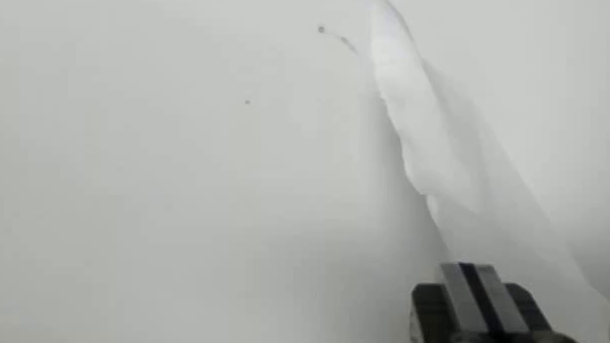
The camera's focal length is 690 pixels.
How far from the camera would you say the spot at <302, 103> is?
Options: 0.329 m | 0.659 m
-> 0.329 m
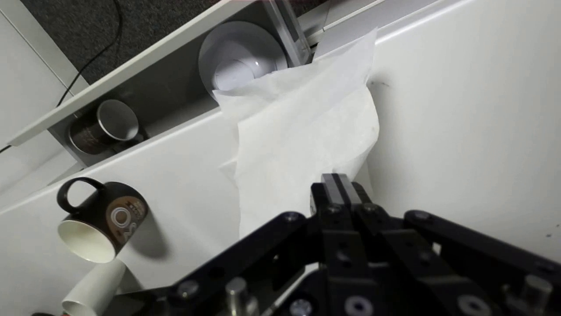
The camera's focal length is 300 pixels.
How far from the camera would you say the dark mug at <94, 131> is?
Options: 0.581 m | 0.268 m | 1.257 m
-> 0.581 m
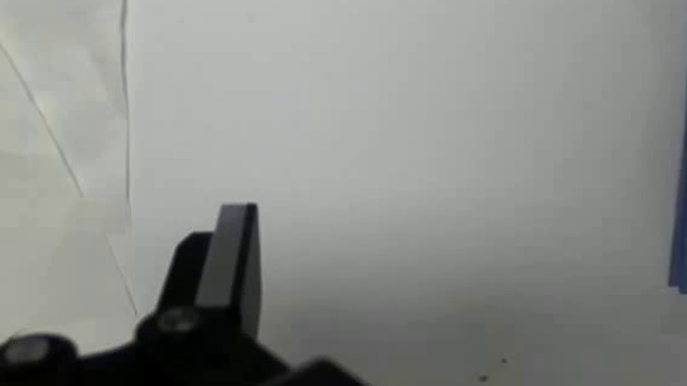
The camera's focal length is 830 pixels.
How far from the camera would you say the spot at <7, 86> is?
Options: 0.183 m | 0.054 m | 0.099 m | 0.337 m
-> 0.337 m
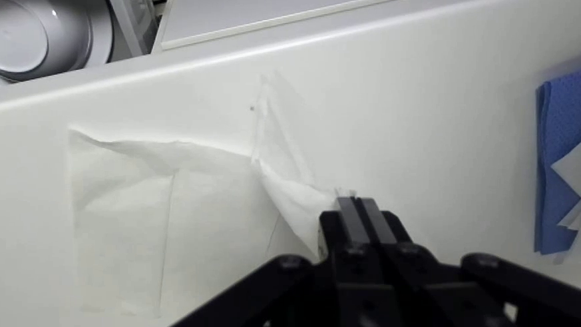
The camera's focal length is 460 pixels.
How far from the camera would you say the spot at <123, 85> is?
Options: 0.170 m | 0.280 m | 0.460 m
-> 0.280 m
